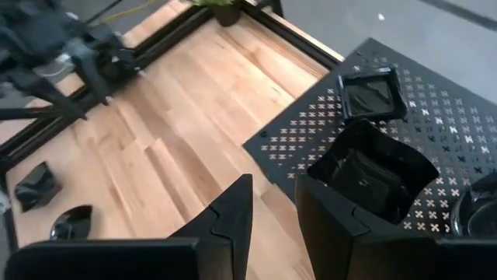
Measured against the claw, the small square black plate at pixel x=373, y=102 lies right.
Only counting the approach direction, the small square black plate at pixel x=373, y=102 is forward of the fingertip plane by 0.183 m.
